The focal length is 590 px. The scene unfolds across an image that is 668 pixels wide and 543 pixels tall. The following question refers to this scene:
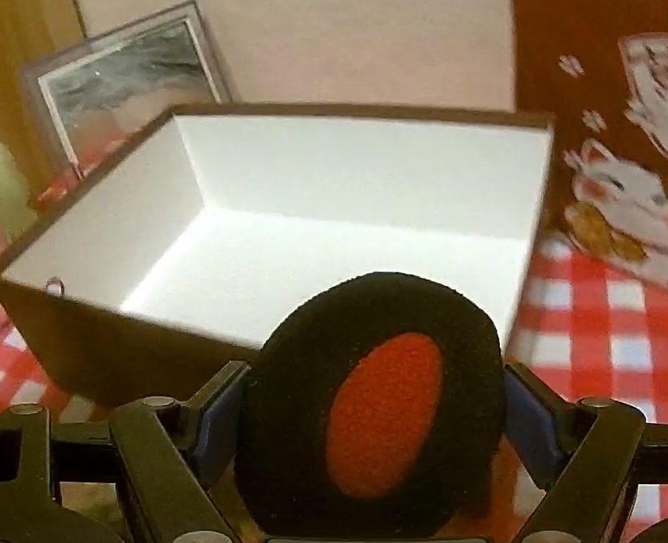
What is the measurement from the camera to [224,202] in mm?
573

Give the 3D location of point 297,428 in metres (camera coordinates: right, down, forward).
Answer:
(-0.008, 0.033, 0.123)

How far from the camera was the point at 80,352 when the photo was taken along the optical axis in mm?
359

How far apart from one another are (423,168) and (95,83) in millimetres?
381

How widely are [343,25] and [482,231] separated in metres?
0.296

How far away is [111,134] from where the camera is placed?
616mm

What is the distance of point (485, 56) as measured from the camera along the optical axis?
583 mm

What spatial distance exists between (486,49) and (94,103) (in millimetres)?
427

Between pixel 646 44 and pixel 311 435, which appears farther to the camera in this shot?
pixel 646 44

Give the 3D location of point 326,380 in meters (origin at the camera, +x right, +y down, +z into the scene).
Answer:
(-0.002, 0.024, 0.129)

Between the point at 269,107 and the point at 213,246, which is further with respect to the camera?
the point at 213,246

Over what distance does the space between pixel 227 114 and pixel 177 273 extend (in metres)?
0.147

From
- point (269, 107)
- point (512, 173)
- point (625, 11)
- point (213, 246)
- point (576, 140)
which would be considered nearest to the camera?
point (625, 11)

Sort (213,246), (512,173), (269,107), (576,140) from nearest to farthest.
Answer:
(576,140)
(512,173)
(269,107)
(213,246)

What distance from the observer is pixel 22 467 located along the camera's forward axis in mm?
71

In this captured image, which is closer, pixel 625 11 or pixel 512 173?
pixel 625 11

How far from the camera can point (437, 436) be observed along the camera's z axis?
122mm

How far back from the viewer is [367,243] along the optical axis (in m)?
0.501

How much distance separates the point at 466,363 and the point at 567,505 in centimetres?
6.4

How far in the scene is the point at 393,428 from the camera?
4.85 inches

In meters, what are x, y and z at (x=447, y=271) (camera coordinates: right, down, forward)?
(0.088, 0.000, 0.456)

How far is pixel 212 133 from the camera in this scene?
0.520 meters

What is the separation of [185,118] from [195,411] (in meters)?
0.458
